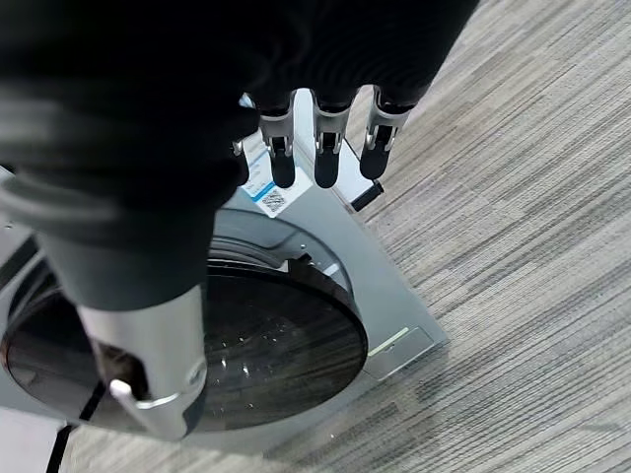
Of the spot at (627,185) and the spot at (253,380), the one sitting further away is the spot at (627,185).
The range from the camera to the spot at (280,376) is 44.9 centimeters.
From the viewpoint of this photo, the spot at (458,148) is 91.1 centimeters away.
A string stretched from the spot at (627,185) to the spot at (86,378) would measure 94.6 centimeters.
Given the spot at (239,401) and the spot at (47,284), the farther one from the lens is the spot at (239,401).
